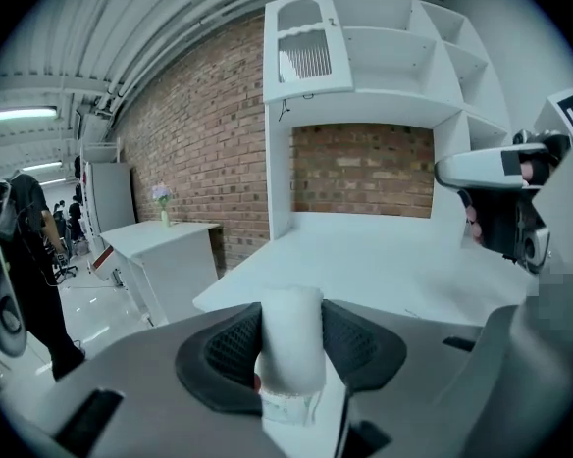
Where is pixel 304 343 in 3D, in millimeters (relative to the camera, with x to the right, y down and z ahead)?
(11, 71, 77)

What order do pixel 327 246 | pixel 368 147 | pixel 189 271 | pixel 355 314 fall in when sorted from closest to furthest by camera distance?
1. pixel 355 314
2. pixel 327 246
3. pixel 368 147
4. pixel 189 271

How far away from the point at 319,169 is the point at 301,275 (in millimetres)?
582

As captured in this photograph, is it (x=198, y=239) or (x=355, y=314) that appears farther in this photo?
(x=198, y=239)

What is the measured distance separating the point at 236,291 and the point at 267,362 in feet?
0.704

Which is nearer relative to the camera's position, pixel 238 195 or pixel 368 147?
pixel 368 147

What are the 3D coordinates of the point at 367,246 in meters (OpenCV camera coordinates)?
(0.280, 0.060, 0.473)

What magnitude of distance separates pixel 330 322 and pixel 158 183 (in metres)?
1.714

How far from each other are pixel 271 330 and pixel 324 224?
2.127 ft

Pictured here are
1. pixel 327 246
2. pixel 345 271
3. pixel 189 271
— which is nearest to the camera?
pixel 345 271

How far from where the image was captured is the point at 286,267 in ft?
1.189

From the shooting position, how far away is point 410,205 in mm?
613

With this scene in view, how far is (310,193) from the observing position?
0.762 metres

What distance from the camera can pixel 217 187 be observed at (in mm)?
932

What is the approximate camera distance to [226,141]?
2.712 ft

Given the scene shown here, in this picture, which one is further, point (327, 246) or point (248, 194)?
point (248, 194)

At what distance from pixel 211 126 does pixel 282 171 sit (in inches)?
28.07

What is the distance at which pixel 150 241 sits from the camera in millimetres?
607

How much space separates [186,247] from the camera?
0.742 metres

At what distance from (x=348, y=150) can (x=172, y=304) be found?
1.224 metres

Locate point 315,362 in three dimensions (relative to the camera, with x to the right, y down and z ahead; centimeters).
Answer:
(1.9, 8.7, 7.5)

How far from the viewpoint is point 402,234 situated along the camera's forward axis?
578 mm

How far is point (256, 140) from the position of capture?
772mm
